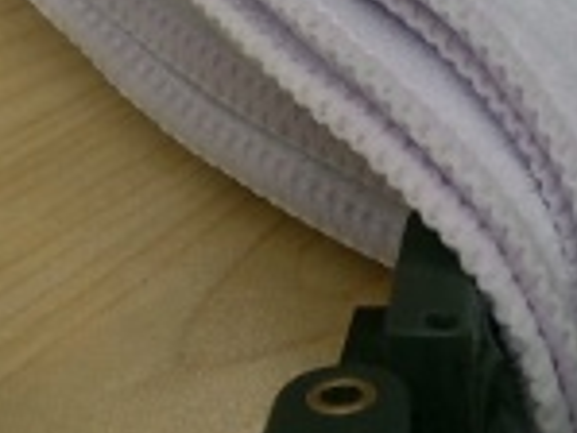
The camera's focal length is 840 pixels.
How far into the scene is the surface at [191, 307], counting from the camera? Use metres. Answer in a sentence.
The range from the camera to the surface at [191, 307] is 0.123 metres.
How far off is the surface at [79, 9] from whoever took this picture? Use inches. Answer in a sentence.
Along the camera's viewing axis, the surface at [79, 9] is 4.2 inches out.
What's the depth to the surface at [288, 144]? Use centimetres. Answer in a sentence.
Seen from the camera, the surface at [288, 144] lies at a depth of 10.0 centimetres.
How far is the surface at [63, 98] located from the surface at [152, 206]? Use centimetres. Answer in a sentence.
The segment joining the surface at [63, 98] and the surface at [152, 206] has a length of 2.4 centimetres.
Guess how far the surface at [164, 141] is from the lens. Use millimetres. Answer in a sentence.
Relative to the camera, the surface at [164, 141] sits at a depth of 137 millimetres.
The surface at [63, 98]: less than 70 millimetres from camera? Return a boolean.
False
